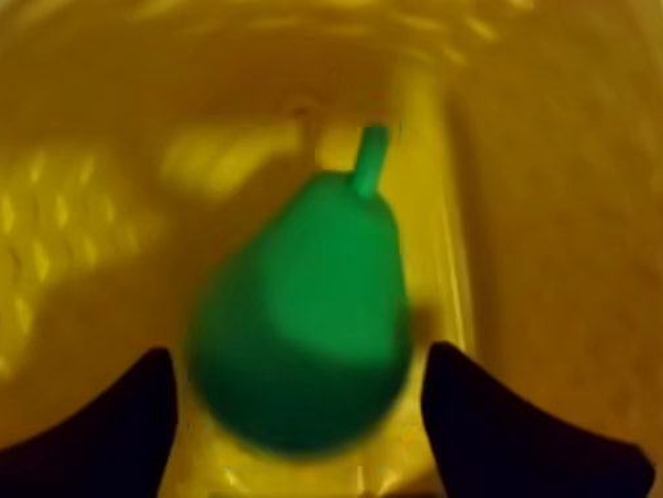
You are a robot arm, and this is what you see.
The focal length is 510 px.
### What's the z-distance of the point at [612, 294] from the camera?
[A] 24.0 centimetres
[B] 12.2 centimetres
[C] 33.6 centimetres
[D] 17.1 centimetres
[B] 12.2 centimetres

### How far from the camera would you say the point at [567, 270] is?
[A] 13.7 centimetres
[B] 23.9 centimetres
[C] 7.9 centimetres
[A] 13.7 centimetres

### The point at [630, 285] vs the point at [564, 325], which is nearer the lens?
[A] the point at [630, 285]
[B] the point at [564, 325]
[A] the point at [630, 285]

